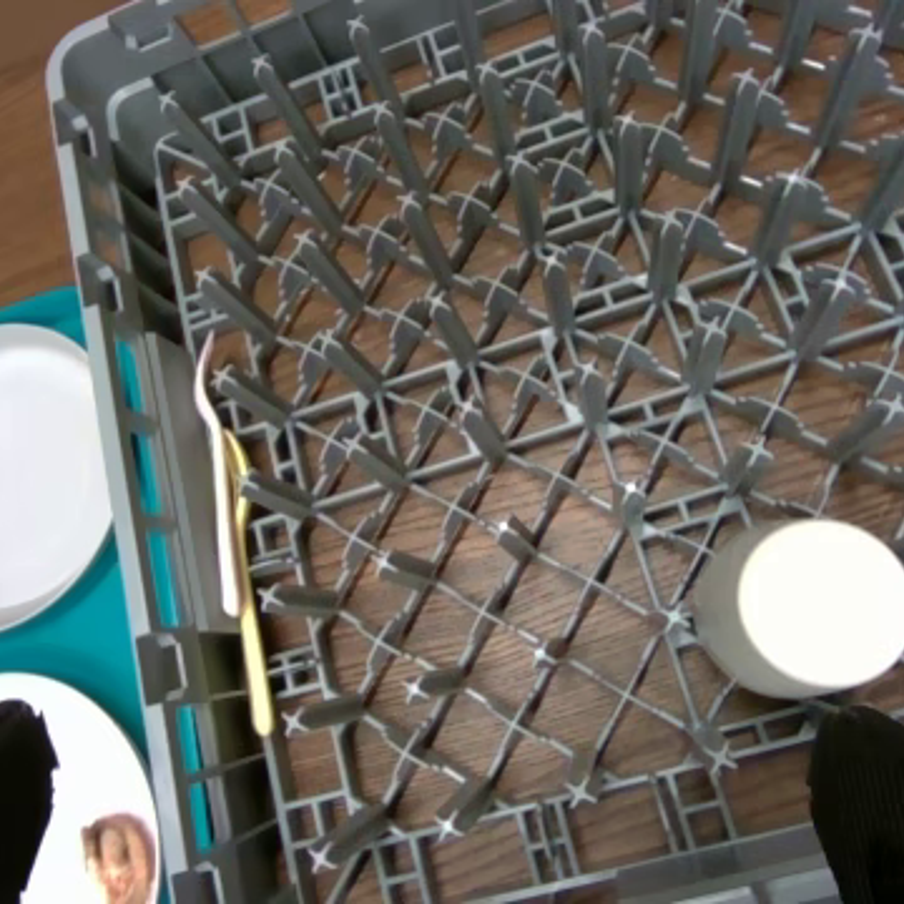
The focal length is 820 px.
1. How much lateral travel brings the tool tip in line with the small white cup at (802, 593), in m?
right 0.126
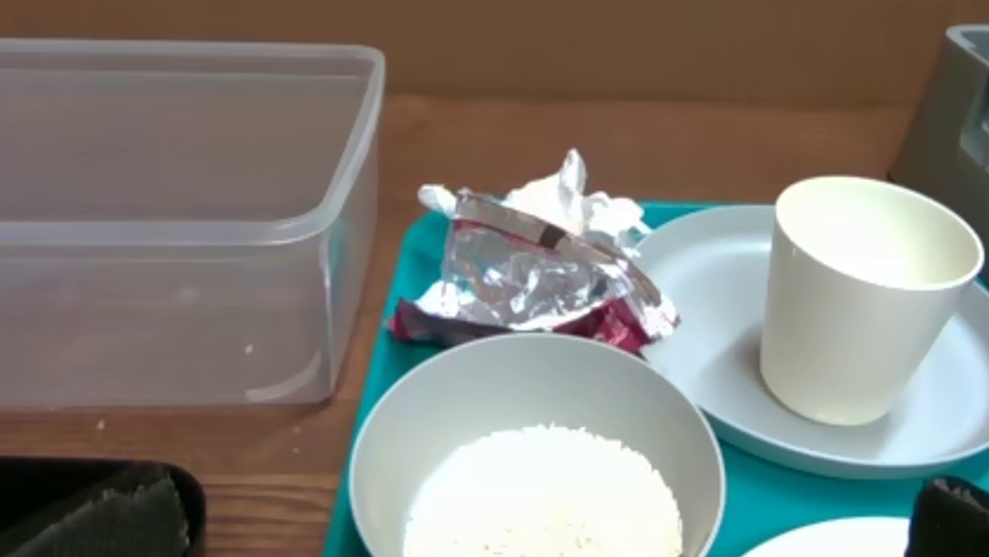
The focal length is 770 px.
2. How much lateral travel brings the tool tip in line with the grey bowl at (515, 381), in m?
left 0.012
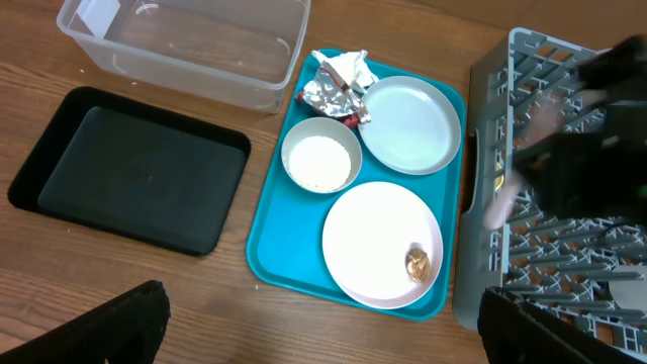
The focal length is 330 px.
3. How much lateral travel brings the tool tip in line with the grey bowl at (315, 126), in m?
left 0.014
